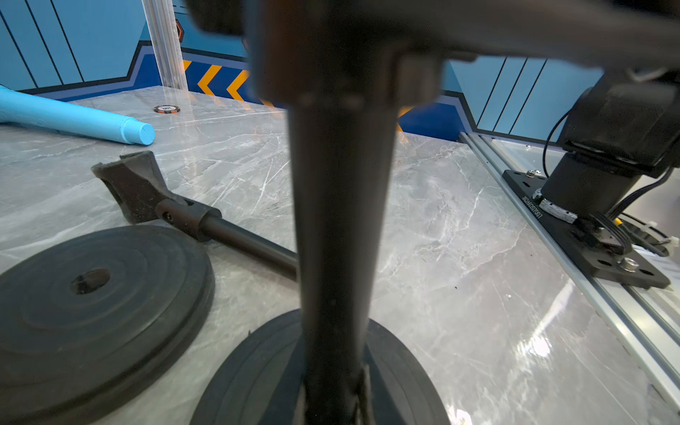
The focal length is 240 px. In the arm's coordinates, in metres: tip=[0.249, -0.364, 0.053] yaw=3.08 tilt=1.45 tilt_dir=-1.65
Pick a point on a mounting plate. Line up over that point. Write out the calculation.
Mounting plate: pixel (530, 200)
Where the gripper would land: (323, 394)
Gap right in the image ≈ 0.260 m
Gap up in the image ≈ 0.205 m
Image right, in the arm's axes = (cos(yaw), sin(yaw)) = (cos(3.08), sin(3.08)) = (-0.998, 0.062)
Image up, in the arm's axes = (-sin(yaw), cos(yaw)) = (-0.062, -0.998)
Move = gap right * image right + gap up * image up = 0.260 * (-0.998, 0.062) + 0.205 * (-0.062, -0.998) = (-0.272, -0.188) m
Goal = tip + move = (0.249, -0.364) + (-0.272, -0.188) = (-0.023, -0.552) m
Length of the move = sqrt((-0.272)^2 + (-0.188)^2) = 0.331 m
Lined up to begin with (within 0.02 m)? 0.331 >= 0.02, so no
